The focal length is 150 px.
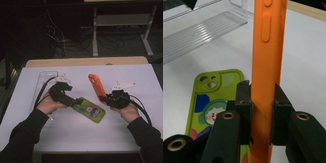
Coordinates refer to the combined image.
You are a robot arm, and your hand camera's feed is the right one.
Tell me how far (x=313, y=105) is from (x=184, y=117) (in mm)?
173

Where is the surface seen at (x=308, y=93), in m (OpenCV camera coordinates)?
(0.090, 0.017, 0.207)

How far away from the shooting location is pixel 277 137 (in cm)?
7.7

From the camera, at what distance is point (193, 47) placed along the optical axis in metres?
0.303

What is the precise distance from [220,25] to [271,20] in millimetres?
316

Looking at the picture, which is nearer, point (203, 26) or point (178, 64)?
point (178, 64)

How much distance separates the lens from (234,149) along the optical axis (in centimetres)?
4.9

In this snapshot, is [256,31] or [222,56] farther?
[222,56]

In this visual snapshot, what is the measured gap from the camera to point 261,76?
0.228 ft

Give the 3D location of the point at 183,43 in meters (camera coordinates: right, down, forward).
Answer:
(-0.132, -0.082, 0.316)

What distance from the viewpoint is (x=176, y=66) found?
269 millimetres

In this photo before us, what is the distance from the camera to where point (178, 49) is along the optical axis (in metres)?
0.304

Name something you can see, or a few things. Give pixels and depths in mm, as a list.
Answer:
- orange case (267,51): 67 mm

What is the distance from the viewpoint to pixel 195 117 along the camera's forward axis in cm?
18.3

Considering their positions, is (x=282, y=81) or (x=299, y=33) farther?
(x=299, y=33)

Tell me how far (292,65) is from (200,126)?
6.70 inches

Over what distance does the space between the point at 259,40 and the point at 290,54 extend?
0.703 ft

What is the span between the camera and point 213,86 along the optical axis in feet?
0.704
